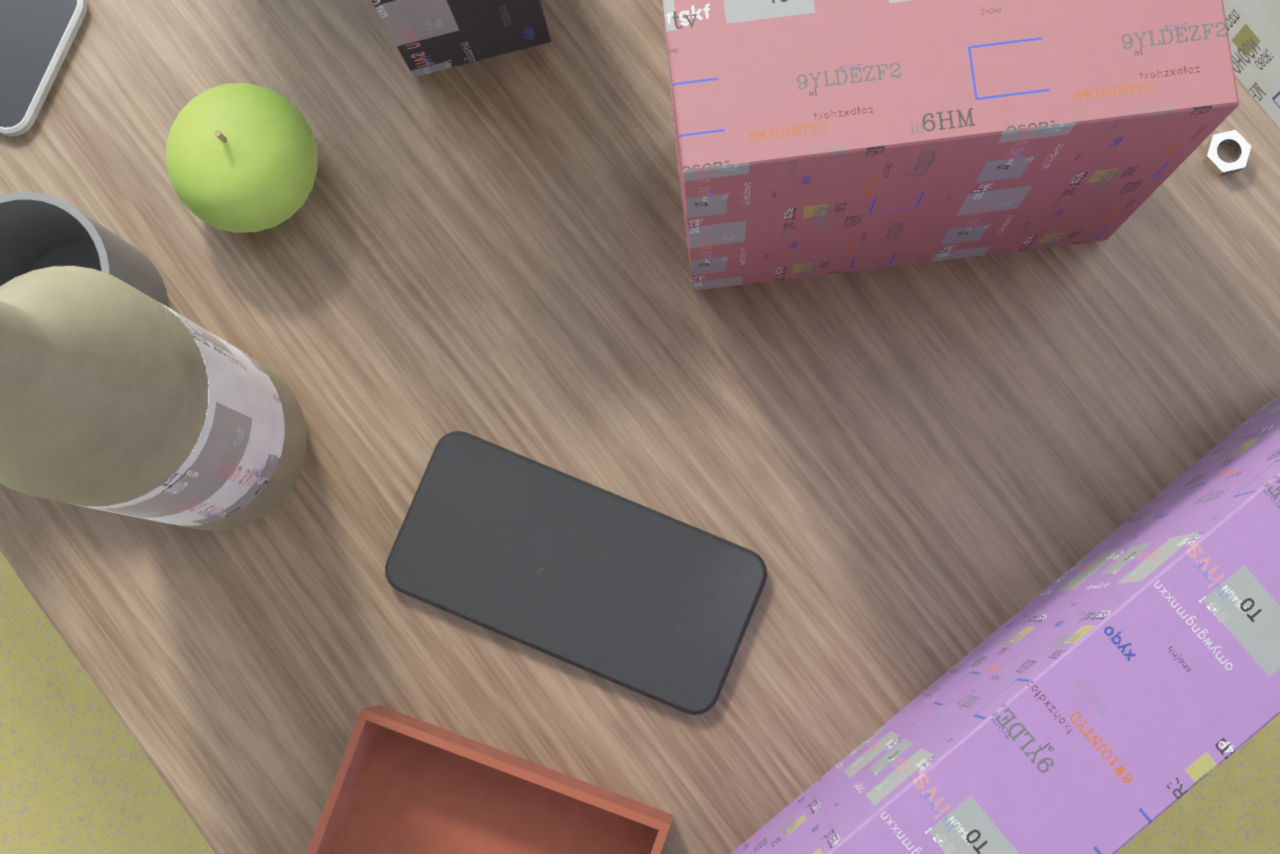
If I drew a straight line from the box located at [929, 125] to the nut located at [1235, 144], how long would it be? Approximately 0.250 metres
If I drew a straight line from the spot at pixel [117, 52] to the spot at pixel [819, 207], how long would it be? Approximately 0.339 metres
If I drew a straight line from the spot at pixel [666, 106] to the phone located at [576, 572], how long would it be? Approximately 0.203 metres
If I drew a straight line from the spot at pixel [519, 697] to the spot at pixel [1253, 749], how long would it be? Approximately 0.998 metres
